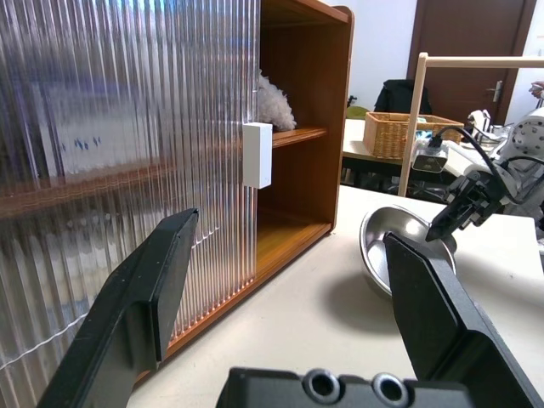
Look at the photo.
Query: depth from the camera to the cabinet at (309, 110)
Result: 47.8 centimetres.
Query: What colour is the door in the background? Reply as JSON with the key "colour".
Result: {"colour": "brown"}
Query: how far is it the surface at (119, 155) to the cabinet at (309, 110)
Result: 32.4 centimetres.
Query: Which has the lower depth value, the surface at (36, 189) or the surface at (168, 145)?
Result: The surface at (36, 189).
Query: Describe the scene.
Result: A gripper's two black fingers reach over a white table, with a wooden cabinet fronted by a clear ribbed panel on the left. A shiny bowl is tipped on its side on the table, next to another robot arm on the right. Behind them are a basket on another table, a wooden frame and a door.
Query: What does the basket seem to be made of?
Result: It seems to be made of woven wicker.
